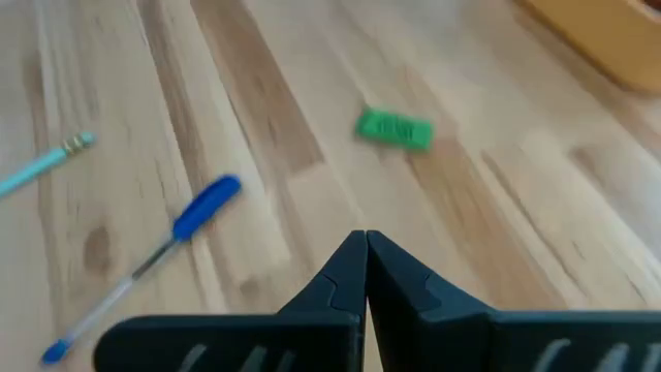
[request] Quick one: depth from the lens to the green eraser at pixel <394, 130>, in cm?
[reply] 22.0 centimetres
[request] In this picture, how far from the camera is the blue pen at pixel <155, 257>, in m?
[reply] 0.201 metres
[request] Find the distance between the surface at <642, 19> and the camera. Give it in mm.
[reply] 186 millimetres
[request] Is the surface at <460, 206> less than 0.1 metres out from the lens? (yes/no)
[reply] no
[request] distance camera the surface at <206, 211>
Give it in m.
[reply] 0.202 metres
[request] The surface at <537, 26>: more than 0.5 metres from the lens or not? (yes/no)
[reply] no
